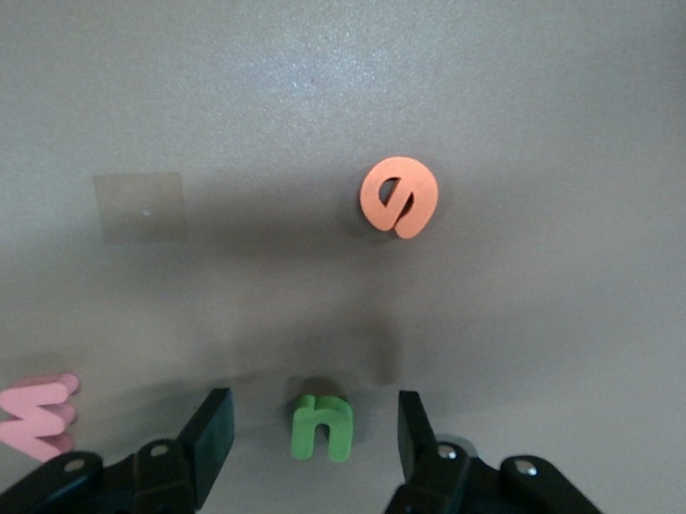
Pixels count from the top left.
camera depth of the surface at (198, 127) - 14 centimeters
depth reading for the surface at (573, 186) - 14 centimeters
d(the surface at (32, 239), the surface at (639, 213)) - 22 centimeters
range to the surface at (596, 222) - 15 centimeters
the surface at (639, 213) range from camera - 15 centimeters
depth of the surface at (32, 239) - 14 centimeters
